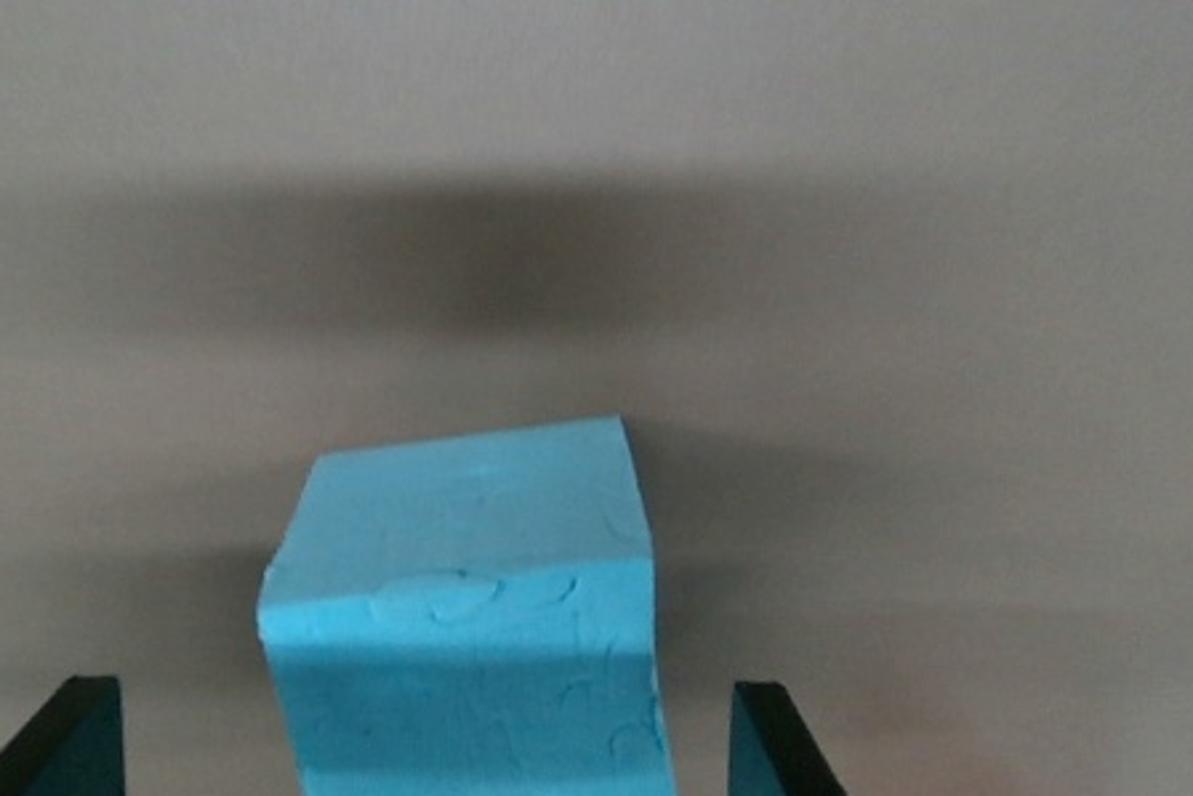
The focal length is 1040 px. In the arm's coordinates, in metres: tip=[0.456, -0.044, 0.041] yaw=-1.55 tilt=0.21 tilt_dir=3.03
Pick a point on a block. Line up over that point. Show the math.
Block: pixel (454, 610)
Where the gripper would land: (430, 705)
Offset right in the image ≈ 0.004 m
Offset up in the image ≈ 0.022 m
Image right, in the arm's axes = (cos(yaw), sin(yaw)) = (cos(-1.55), sin(-1.55)) = (0.021, -1.000)
Image up, in the arm's axes = (-sin(yaw), cos(yaw)) = (1.000, 0.021)
Move = offset right * image right + offset up * image up = 0.004 * (0.021, -1.000) + 0.022 * (1.000, 0.021) = (0.022, -0.004) m
New position = tip + move = (0.456, -0.044) + (0.022, -0.004) = (0.478, -0.048) m
Distance to move = sqrt(0.022^2 + (-0.004)^2) = 0.022 m
Lined up before the move (within 0.02 m)? 0.022 >= 0.02, so no
